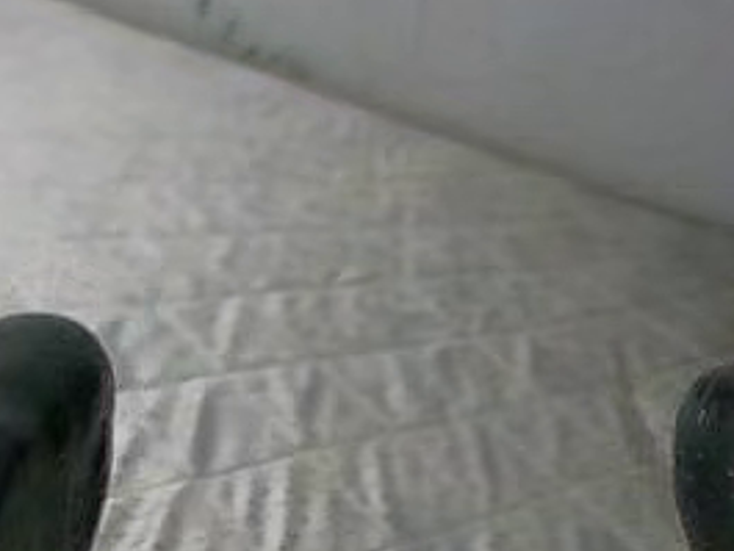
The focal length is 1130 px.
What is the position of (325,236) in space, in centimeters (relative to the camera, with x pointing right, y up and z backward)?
(-4.1, 3.7, -109.3)

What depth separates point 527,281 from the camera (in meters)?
1.174

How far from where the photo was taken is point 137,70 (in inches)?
51.66

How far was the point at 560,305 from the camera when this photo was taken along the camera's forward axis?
3.771 ft

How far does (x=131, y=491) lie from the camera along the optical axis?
26.68 inches

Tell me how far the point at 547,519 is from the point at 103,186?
19.51 inches

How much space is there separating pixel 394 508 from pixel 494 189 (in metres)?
0.691

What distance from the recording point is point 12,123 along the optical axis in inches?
42.05

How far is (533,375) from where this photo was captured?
999 mm

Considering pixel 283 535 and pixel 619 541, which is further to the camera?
pixel 619 541

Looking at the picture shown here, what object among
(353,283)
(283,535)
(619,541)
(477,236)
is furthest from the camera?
(477,236)

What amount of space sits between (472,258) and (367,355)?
28.7 cm

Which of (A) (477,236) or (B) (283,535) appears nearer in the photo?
(B) (283,535)

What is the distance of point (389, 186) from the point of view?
50.08 inches

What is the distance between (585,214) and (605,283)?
0.644ft

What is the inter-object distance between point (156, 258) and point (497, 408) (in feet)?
1.011

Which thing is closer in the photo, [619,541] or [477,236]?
[619,541]

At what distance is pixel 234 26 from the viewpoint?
4.809 feet

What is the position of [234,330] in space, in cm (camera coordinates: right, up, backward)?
(-10.5, -4.4, -88.3)

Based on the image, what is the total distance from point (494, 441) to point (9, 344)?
804 mm

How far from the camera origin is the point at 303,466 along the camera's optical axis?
2.491 ft

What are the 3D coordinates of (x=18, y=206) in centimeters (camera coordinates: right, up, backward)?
(-29.2, 5.8, -93.7)

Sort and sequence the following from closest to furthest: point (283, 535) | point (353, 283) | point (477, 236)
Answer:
point (283, 535)
point (353, 283)
point (477, 236)
